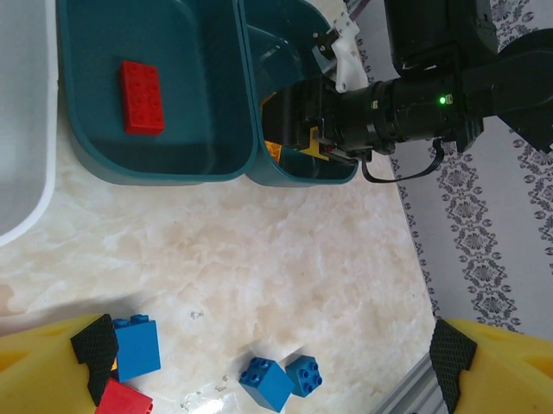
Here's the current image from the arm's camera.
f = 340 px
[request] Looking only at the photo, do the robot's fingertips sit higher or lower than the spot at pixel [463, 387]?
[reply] higher
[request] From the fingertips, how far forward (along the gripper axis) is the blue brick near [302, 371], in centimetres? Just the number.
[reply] 18.4
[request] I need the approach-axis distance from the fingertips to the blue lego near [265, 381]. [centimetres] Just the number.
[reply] 15.0
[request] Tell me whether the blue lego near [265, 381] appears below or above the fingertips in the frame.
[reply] below
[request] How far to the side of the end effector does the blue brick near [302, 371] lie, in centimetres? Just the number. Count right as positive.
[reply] 3.3
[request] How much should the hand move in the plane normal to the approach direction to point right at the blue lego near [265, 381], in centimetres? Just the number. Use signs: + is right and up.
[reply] -0.7, -21.9
